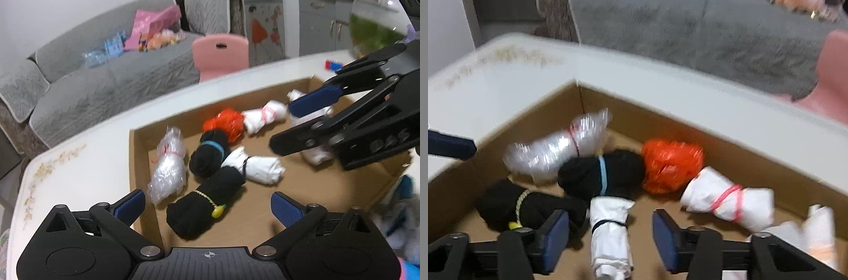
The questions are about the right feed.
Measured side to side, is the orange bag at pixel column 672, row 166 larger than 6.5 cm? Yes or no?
No.
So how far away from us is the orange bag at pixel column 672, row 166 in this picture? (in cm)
22.7 cm.
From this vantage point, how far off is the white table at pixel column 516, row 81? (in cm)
41.9 cm.
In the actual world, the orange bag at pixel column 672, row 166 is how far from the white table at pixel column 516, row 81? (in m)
0.290 m.
